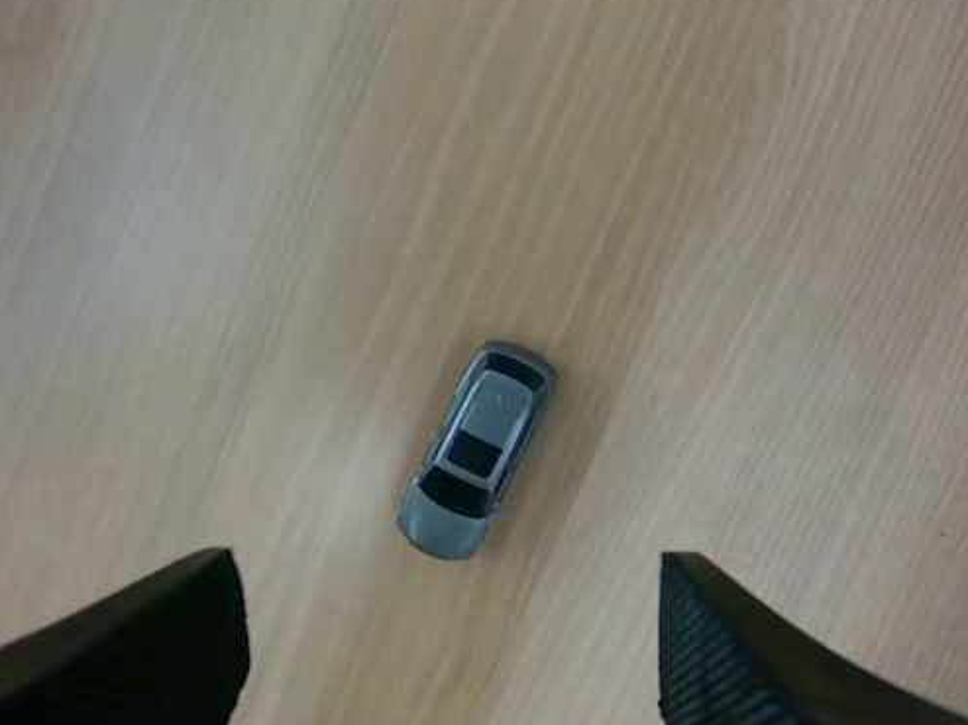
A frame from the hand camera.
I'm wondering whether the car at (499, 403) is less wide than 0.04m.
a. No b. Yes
b. Yes

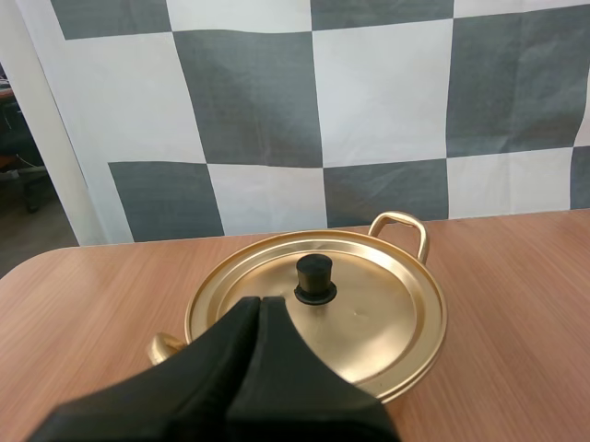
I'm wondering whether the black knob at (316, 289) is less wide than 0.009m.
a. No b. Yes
a. No

